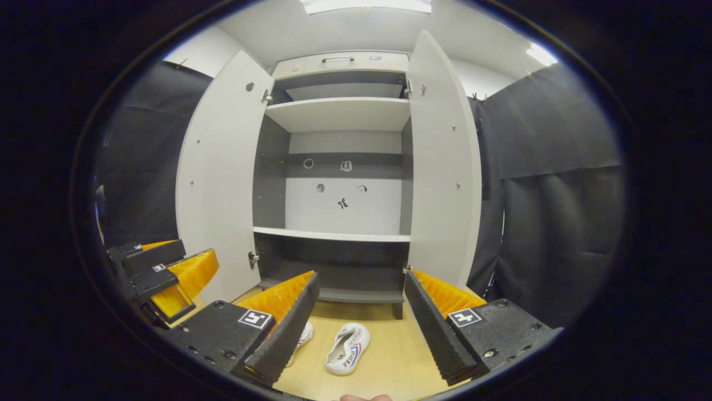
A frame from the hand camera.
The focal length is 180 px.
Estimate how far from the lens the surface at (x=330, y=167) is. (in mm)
727 mm, roughly.
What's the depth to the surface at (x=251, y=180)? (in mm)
About 458 mm from the camera.
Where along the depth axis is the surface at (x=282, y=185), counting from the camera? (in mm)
709 mm.
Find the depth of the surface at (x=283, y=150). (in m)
Around 0.678 m.
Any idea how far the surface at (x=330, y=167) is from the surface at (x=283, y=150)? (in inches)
approx 8.7 in
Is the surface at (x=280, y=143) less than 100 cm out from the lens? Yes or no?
Yes
